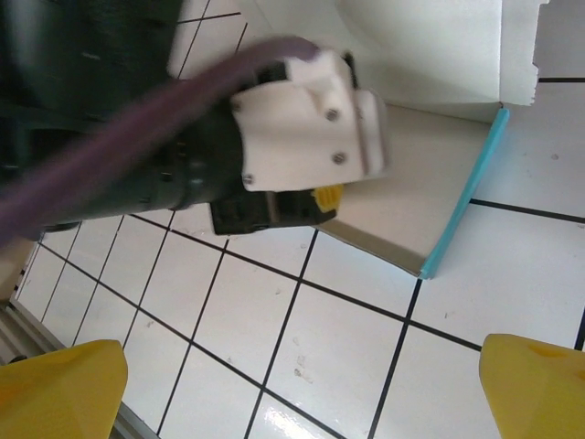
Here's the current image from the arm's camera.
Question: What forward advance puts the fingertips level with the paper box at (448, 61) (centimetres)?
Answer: Around 19.4 cm to go.

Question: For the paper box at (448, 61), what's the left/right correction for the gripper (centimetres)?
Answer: 10.1 cm right, more or less.

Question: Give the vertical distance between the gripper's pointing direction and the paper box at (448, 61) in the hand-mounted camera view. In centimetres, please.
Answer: Jog 6.2 cm up.

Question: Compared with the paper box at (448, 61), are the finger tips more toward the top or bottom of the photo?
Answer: The finger tips are closer to the bottom edge than the paper box at (448, 61).

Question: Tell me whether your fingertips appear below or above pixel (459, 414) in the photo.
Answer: In the photo, the fingertips are above pixel (459, 414).

